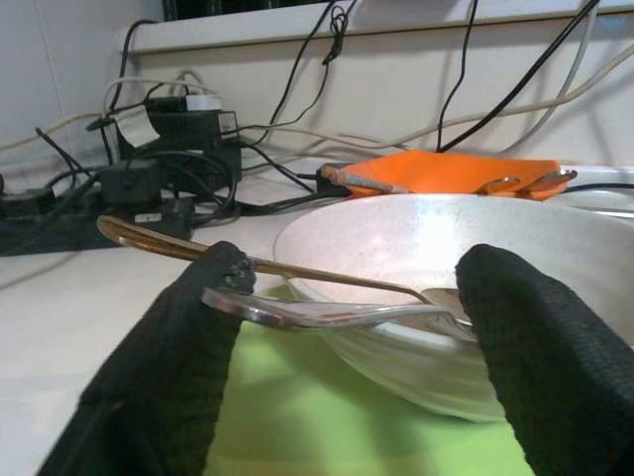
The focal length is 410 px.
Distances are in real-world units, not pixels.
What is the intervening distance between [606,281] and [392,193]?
151 millimetres

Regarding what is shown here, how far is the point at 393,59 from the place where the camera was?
1.771 ft

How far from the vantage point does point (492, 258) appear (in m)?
0.090

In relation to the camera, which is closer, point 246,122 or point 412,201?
point 412,201

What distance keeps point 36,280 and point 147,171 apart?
5.17 inches

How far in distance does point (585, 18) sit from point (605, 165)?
0.565 feet

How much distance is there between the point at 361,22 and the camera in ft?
1.690

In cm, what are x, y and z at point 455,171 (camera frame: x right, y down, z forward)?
(14.8, -7.1, 42.8)

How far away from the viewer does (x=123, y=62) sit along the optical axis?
0.655 meters

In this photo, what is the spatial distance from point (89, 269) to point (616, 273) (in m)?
0.369

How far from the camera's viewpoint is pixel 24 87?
1.775 feet

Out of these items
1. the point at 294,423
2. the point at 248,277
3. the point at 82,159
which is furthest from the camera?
the point at 82,159

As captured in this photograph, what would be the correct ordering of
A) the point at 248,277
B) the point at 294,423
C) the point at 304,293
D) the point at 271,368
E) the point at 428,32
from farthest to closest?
the point at 428,32 > the point at 271,368 > the point at 294,423 > the point at 304,293 > the point at 248,277

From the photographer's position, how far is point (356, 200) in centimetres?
22.7

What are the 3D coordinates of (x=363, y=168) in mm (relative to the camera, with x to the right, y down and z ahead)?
(48, -72, 414)

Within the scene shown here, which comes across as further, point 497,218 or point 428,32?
point 428,32

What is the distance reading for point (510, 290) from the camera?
0.077 meters

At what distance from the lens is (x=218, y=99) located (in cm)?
58.7

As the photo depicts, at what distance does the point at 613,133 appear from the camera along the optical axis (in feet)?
1.548

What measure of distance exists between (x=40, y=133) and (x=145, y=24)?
10.44 inches

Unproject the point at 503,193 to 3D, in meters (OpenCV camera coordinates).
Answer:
(0.121, -0.028, 0.257)

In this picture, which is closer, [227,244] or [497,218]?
[227,244]

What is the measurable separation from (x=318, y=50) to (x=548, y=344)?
0.580 metres
